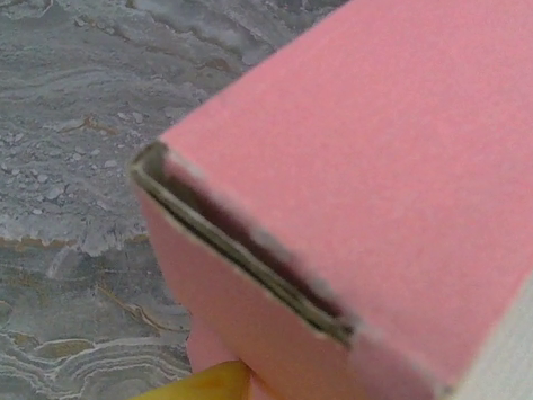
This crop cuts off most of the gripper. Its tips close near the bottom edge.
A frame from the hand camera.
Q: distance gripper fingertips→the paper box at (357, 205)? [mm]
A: 62 millimeters.
